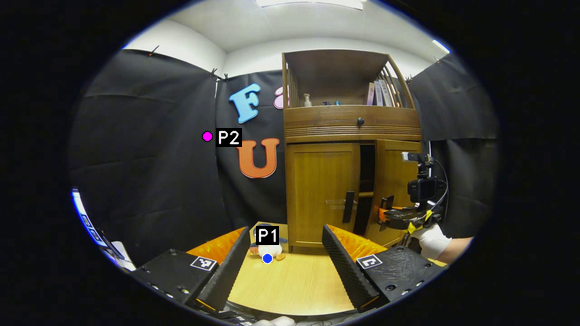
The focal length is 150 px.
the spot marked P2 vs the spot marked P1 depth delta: 353 mm
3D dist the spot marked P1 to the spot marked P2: 912 mm
